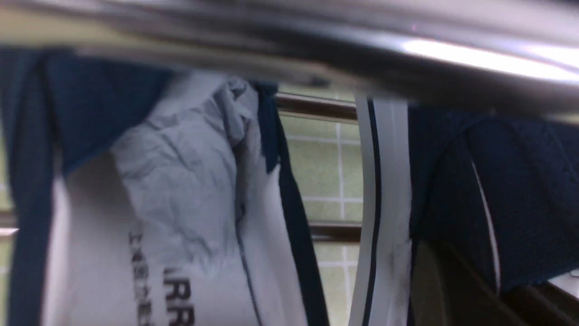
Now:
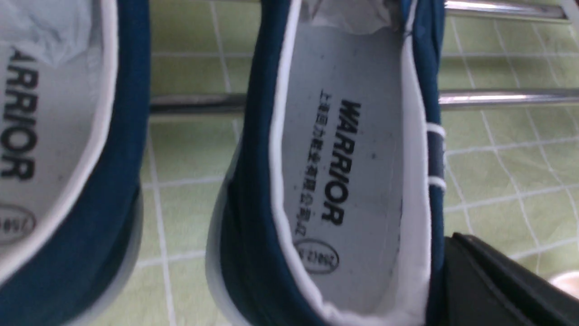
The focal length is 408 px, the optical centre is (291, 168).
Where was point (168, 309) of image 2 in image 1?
out of view
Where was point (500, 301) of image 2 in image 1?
on the gripper
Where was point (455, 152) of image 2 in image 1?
hidden
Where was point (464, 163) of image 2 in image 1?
hidden
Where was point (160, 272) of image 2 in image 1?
out of view
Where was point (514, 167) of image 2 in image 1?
hidden
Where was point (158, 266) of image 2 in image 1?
out of view
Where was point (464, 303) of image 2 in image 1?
on the gripper
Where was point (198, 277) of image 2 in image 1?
out of view
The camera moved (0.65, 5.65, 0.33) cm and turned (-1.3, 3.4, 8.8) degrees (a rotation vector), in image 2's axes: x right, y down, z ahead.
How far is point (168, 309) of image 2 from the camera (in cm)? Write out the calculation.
Match in image 1: out of view, so can't triangulate
Depth ~ 19.8 cm
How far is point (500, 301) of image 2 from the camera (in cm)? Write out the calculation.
Match in image 1: it moves with the camera, so can't triangulate
Depth ~ 8.5 cm
